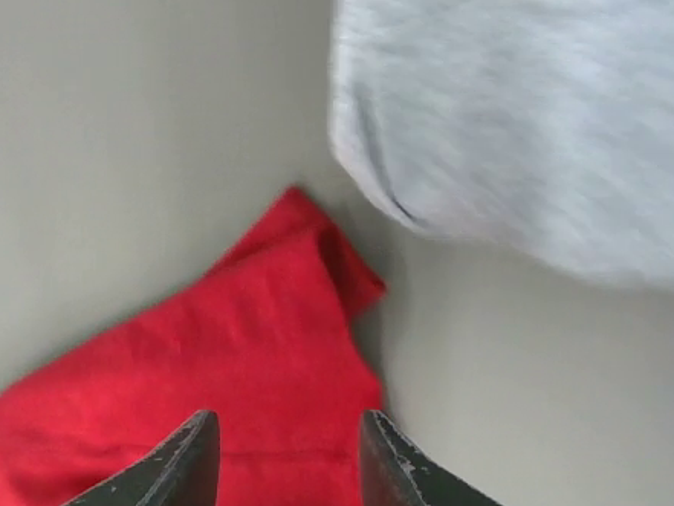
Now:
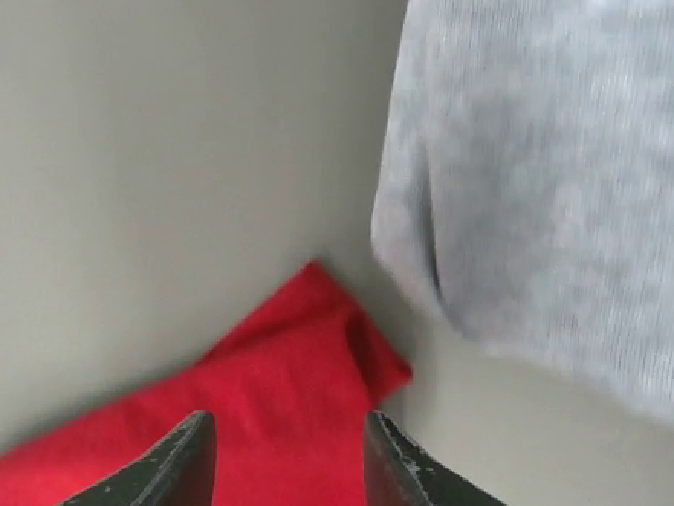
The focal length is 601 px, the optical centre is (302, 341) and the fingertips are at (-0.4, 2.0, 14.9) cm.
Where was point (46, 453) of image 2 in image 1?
[61, 373]
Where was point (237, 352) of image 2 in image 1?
[227, 269]
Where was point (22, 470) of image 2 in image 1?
[40, 390]
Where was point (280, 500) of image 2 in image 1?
[267, 413]
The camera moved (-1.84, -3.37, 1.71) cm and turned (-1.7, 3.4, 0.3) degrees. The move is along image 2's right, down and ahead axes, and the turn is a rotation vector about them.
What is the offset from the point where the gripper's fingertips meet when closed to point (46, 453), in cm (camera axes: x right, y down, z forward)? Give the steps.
In image 1: (61, 373)
Lens distortion: small
Corrected for the turn = (61, 373) rotated by (1.7, -3.4, -0.3) degrees = (19, 357)
Shift in y = 357 − 453 = -96 px
Pixels from centre = 357 − 341 = 16 px
Depth = (focal length × move down − pixels from centre × move ahead) ÷ shift = (601 × (-3.37) − 16 × 1.71) ÷ (-96) = (-2025.37 − 27.36) ÷ (-96) = -2052.73 ÷ (-96) = 21.4 cm
Right of the camera = (x − centre x) × depth ÷ focal length = (46 − 302) × 21.4 ÷ 601 = -9.1 cm
Down from the camera = (y − centre y) × depth ÷ focal length = (453 − 341) × 21.4 ÷ 601 = 4.0 cm
Offset = (right, down, depth) − fingertips = (-9.1, 4.0, 21.4) − (-0.4, 2.0, 14.9) = (-8.7, 2.0, 6.5) cm
Between the fingers? no
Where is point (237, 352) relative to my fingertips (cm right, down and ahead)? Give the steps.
In image 1: (227, 269)
Lens distortion: small
Corrected for the turn = (227, 269) rotated by (1.7, -3.4, -0.3) degrees = (190, 251)
Shift in y = 251 − 352 = -101 px
Pixels from centre = 251 − 341 = -90 px
Depth = (focal length × move down − pixels from centre × move ahead) ÷ shift = (601 × (-3.37) − (-90) × 1.71) ÷ (-101) = (-2025.37 − (-153.9)) ÷ (-101) = -1871.47 ÷ (-101) = 18.5 cm
Right of the camera = (x − centre x) × depth ÷ focal length = (237 − 302) × 18.5 ÷ 601 = -2.0 cm
Down from the camera = (y − centre y) × depth ÷ focal length = (352 − 341) × 18.5 ÷ 601 = 0.3 cm
Offset = (right, down, depth) − fingertips = (-2.0, 0.3, 18.5) − (-0.4, 2.0, 14.9) = (-1.6, -1.7, 3.6) cm
Between the fingers? no
